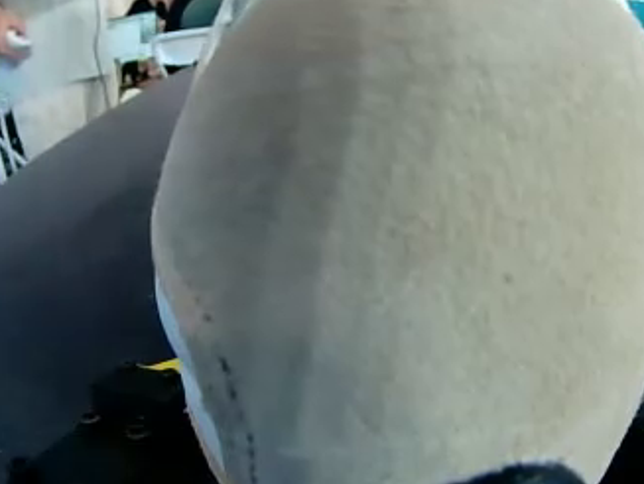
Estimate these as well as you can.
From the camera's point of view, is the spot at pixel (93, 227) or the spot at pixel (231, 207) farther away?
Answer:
The spot at pixel (93, 227).
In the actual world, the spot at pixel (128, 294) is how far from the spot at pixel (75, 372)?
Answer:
5.1cm.
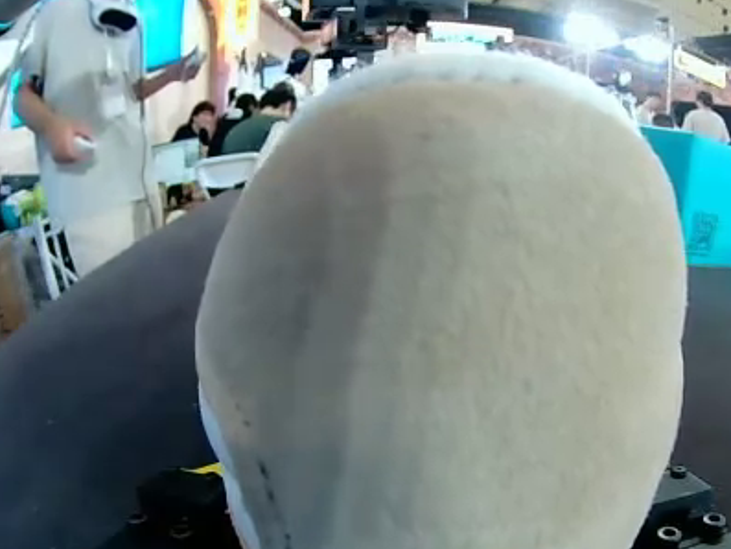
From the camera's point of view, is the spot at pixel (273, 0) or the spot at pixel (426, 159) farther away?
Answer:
The spot at pixel (273, 0).
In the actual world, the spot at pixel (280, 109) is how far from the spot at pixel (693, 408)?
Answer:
225.7cm.
